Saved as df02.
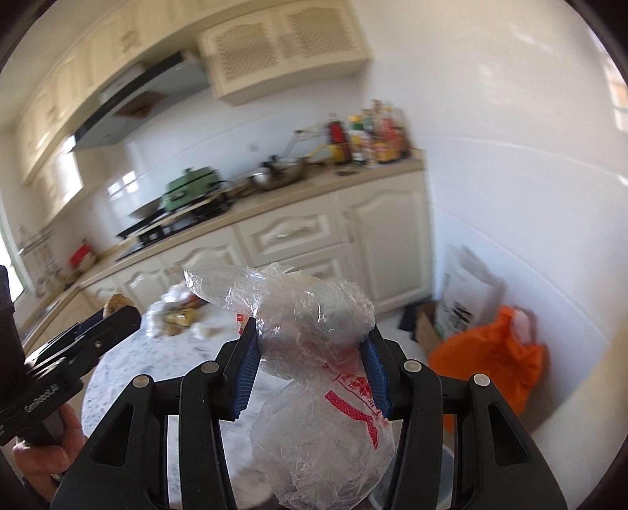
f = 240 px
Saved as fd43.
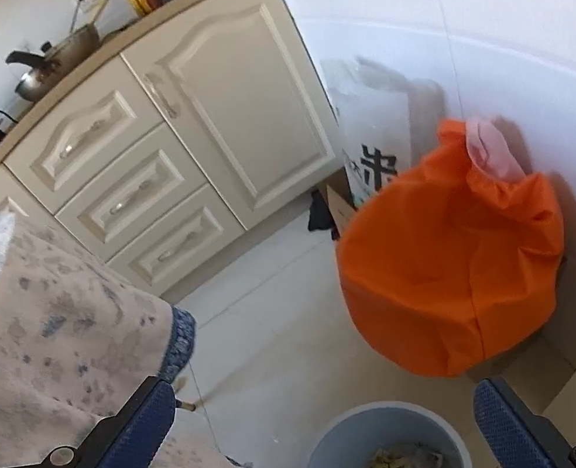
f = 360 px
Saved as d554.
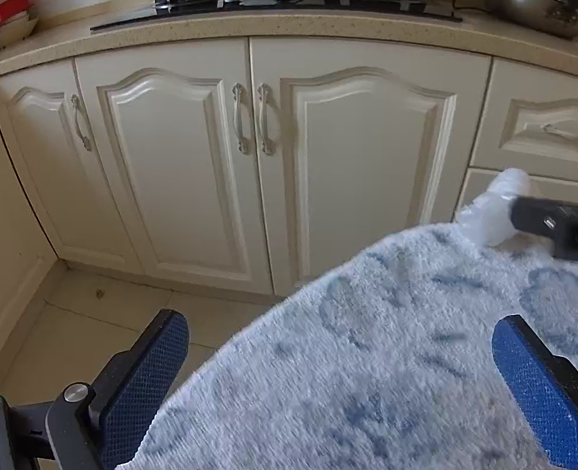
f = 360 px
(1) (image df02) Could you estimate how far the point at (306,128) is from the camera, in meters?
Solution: The point at (306,128) lies at roughly 1.253 m from the camera.
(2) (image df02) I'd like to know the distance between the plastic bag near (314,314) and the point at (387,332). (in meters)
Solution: The 3D distance between the plastic bag near (314,314) and the point at (387,332) comes to 1.200 m.
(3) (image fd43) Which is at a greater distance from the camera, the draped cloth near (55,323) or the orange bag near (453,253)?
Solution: Between the draped cloth near (55,323) and the orange bag near (453,253), the greater distance from the camera belongs to the orange bag.
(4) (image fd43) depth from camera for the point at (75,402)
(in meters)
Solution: The distance between the lens and the point at (75,402) is 0.269 m.
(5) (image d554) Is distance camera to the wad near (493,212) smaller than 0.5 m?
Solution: yes
